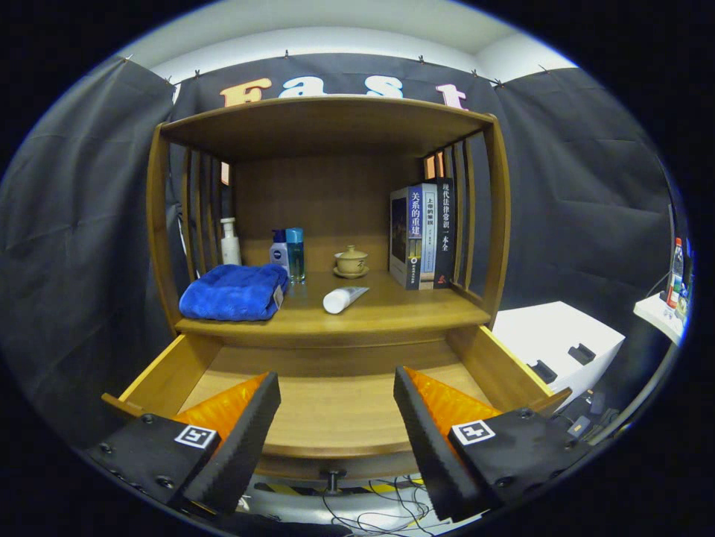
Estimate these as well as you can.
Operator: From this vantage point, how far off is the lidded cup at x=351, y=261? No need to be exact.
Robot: Approx. 59 cm
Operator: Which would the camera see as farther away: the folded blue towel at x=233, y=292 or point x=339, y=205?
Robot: Point x=339, y=205
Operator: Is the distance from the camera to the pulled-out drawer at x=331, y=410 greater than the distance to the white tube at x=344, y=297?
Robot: No
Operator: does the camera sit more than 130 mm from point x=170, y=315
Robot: Yes
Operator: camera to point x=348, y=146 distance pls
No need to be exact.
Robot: Approx. 52 cm
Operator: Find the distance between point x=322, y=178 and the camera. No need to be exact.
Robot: Approx. 62 cm
